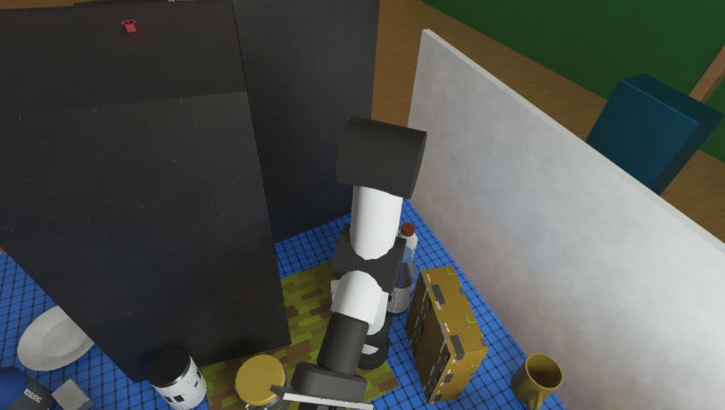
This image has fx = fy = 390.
Q: If you stretched a string from the spot at (512, 380) straight to the can @ (177, 378), how long would it be in centimeters? No need to be exact.
A: 60 cm.
Q: If you stretched a string from the box @ (443, 335) straight to the block @ (72, 396), how long would it be in centimeters? No need to be exact.
A: 65 cm.
Q: If you stretched a string from the plate @ (52, 342) straight to the spot at (419, 264), how long would it be in centimeters? No need to be exact.
A: 78 cm.
